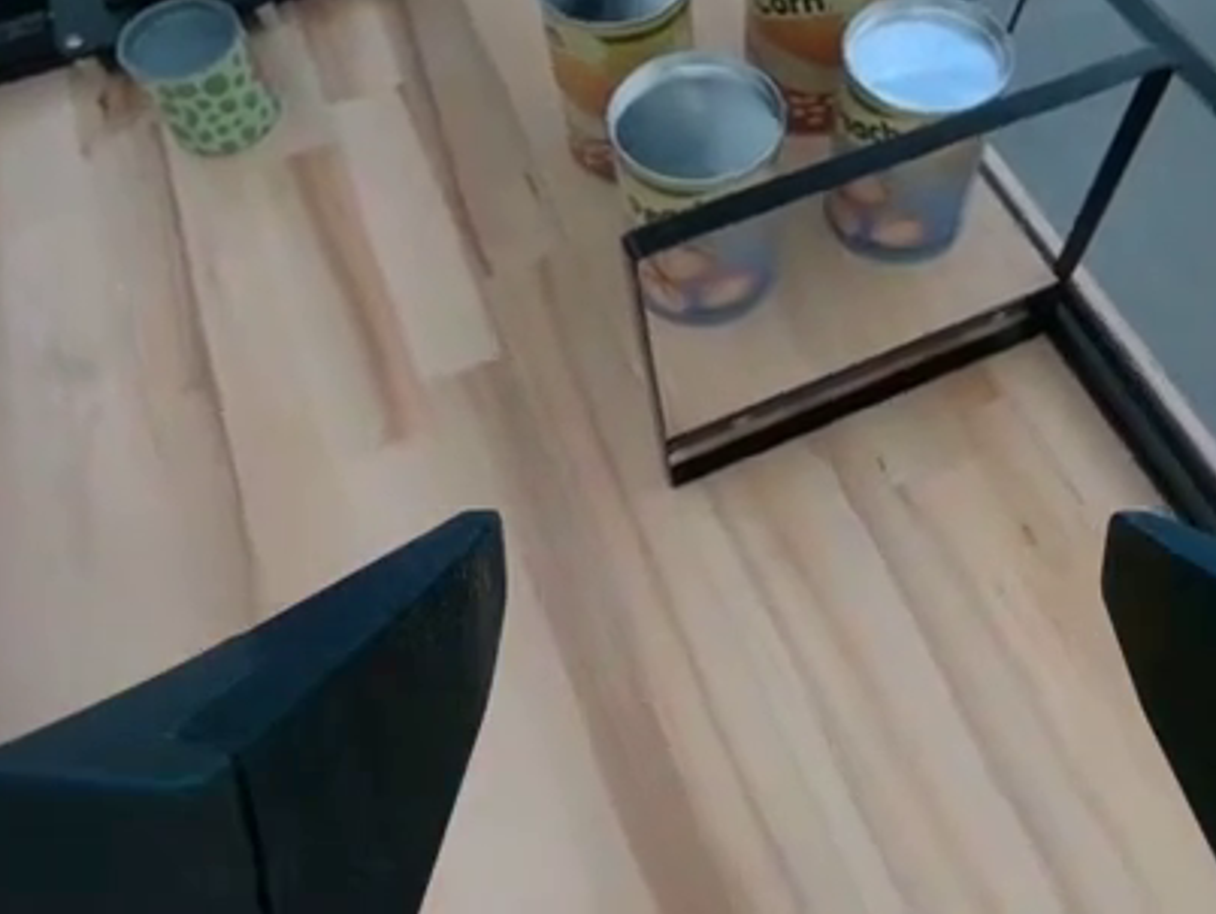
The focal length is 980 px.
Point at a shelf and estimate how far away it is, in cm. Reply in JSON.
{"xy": [890, 325], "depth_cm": 44.5}
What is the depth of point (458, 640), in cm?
9.0
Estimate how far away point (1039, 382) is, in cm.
48.0
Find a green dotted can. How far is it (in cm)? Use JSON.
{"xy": [198, 77], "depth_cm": 51.2}
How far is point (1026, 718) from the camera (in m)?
0.403
